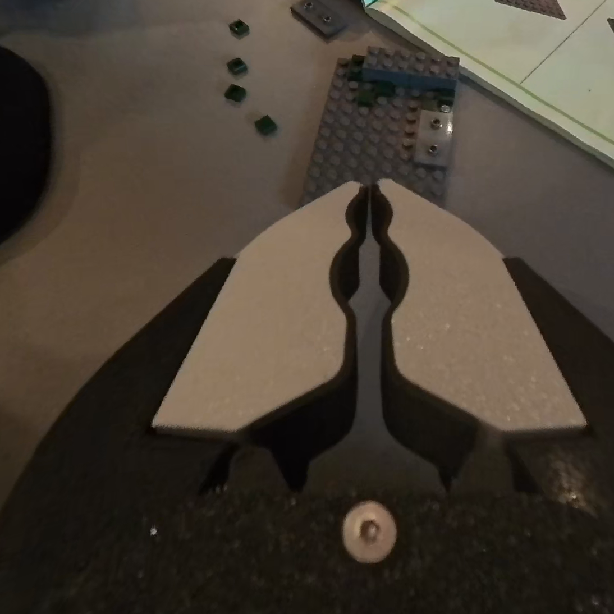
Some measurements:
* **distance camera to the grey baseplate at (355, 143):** 20.5 centimeters
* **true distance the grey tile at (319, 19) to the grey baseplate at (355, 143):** 9.1 centimeters
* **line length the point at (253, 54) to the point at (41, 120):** 10.9 centimeters
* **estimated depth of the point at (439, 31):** 21.8 centimeters
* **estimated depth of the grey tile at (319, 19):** 23.2 centimeters
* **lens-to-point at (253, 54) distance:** 23.2 centimeters
